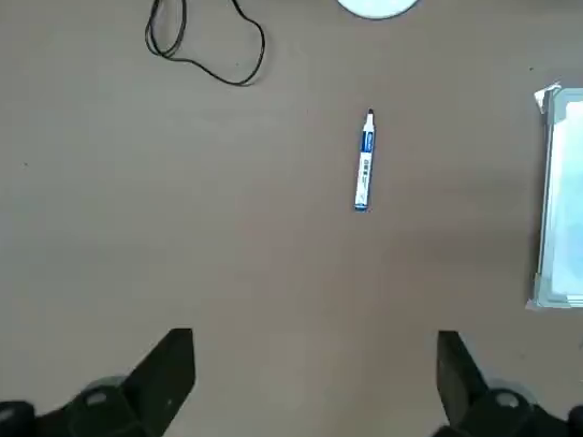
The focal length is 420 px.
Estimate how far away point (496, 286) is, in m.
0.584
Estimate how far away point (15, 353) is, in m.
0.635
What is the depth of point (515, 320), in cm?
58.9
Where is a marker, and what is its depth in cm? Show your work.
Pixel: (363, 163)
Edge pixels: (360, 211), (371, 109)
Apparent span = sqrt((371 - 360)**2 + (211 - 109)**2) = 103 px
Physical span ~ 13.7 cm
Depth = focal length * physical span / apparent span = 420 * 13.7 / 103 = 55.9 cm
